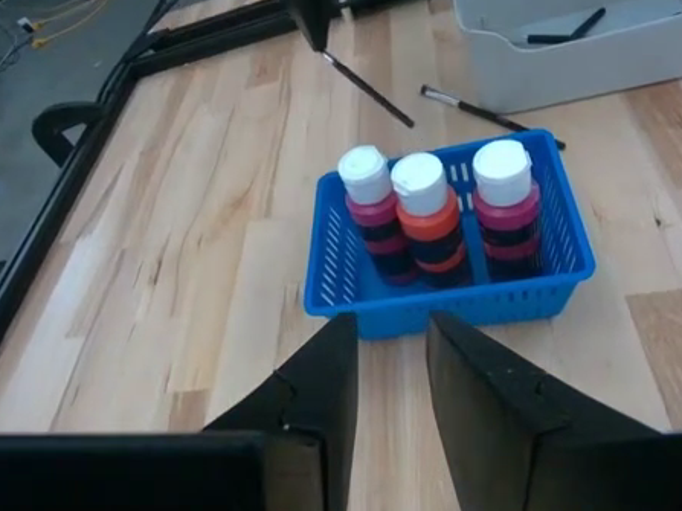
Tell me whether the dark-handled brush at [429, 92] is left or right of the end effector. Format: JSON
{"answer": "right"}

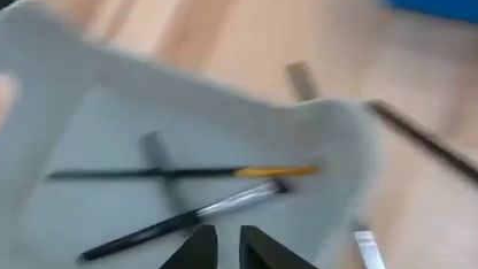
Tell me whether the silver ferrule at [263, 191] is left or right of the end effector. Format: JSON
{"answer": "right"}

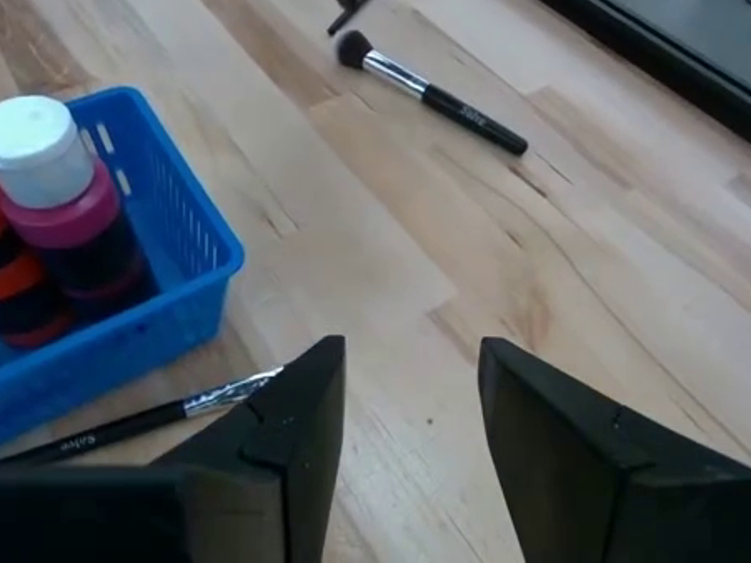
Tell me whether the basket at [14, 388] is left or right of the end effector. Format: JSON
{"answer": "left"}

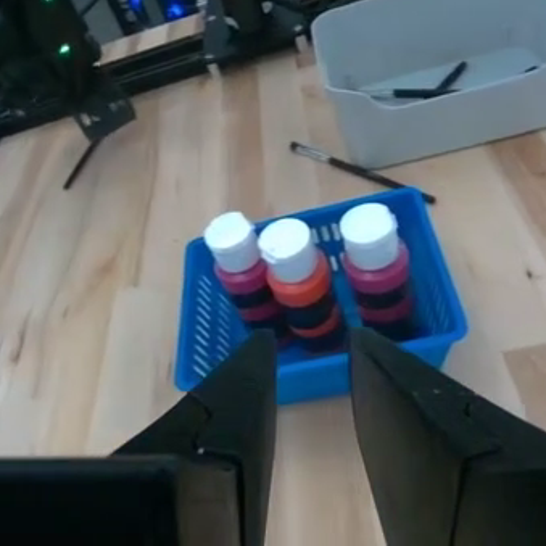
Tell me whether the blue basket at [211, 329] is left or right of the end effector. Format: JSON
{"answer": "left"}

